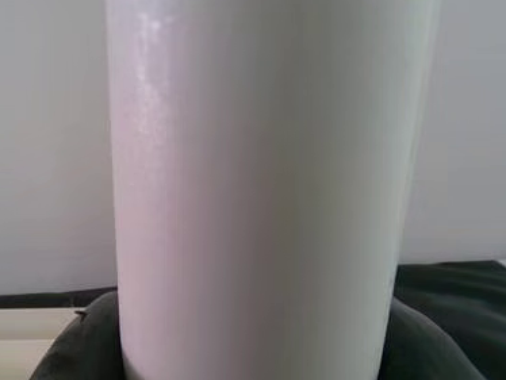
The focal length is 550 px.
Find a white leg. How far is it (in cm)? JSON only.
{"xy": [267, 65], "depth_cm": 5.3}
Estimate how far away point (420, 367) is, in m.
0.065
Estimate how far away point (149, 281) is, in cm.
6.3
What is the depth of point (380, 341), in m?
0.066
